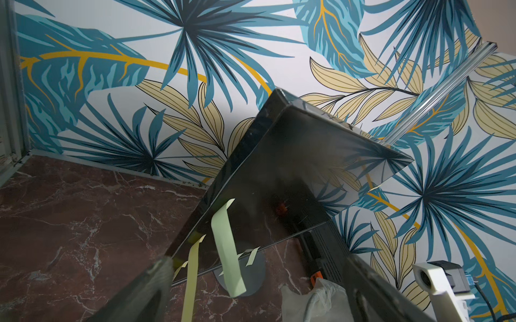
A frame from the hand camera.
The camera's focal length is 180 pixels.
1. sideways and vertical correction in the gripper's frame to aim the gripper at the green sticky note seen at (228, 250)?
0.024m to the left; 0.037m down.
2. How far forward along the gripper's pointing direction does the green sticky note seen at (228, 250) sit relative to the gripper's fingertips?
0.036m.
